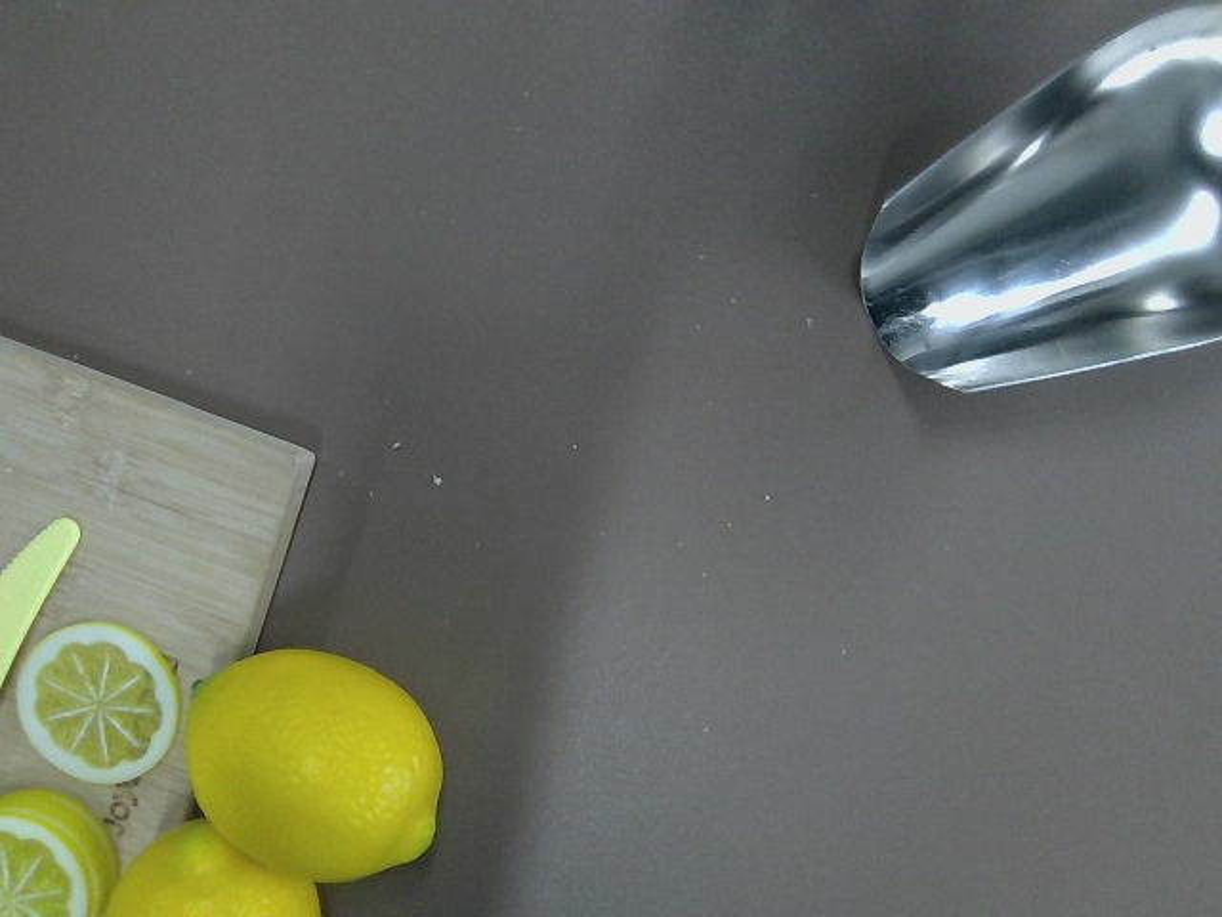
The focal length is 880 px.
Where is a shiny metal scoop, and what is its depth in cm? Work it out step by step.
Location: (1054, 249)
Edges: (1029, 94), (1089, 368)
Span in the image = √((1089 − 1029)² + (368 − 94)²) = 280 px
True span ≈ 9.1 cm
Distance = focal length × true span ÷ span in the image = 880 × 9.1 ÷ 280 = 28.6 cm
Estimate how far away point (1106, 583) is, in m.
0.306
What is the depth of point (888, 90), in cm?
29.9
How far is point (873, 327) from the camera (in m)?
0.305
